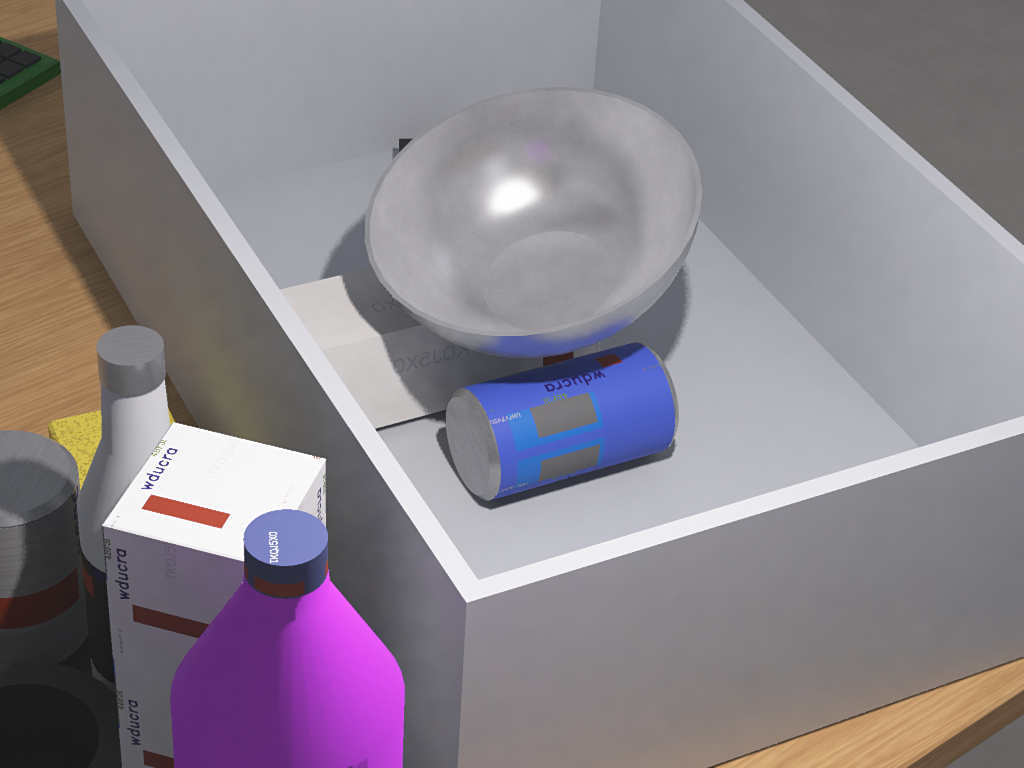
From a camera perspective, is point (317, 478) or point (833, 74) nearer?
point (317, 478)

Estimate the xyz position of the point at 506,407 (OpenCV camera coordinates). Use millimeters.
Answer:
(-3, 13, 1232)

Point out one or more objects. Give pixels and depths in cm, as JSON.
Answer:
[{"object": "can", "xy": [561, 420], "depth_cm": 123.9}]

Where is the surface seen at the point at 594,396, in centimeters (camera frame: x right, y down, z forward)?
(4.7, 0.7, 125.0)

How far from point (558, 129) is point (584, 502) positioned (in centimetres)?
22.6

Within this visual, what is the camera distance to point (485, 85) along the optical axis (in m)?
1.560

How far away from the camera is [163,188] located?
1252mm

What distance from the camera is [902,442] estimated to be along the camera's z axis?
1.328 meters

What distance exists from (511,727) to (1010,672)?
0.313m

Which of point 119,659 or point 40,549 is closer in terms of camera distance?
point 119,659

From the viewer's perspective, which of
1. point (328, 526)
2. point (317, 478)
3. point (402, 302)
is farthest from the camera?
point (402, 302)

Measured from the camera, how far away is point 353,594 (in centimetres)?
110.8

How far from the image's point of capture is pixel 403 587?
1.033m

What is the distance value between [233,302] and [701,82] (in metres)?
0.423

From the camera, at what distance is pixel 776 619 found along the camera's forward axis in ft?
3.513

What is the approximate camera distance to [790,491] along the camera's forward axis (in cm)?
102.9

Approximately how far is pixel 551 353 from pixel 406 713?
0.777ft

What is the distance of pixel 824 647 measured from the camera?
110.3 cm
